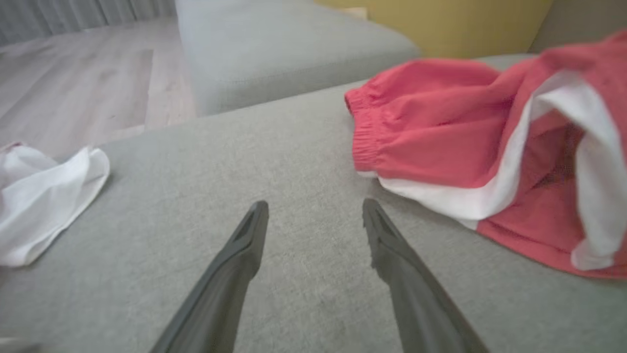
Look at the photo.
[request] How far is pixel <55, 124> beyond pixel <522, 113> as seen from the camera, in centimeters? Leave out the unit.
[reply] 91.3
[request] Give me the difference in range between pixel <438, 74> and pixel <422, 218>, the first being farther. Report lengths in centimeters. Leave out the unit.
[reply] 4.3
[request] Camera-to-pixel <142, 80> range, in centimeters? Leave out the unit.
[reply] 134.9
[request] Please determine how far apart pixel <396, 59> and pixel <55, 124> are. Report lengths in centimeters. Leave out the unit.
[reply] 146.9
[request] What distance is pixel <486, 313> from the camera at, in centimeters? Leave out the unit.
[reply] 12.1
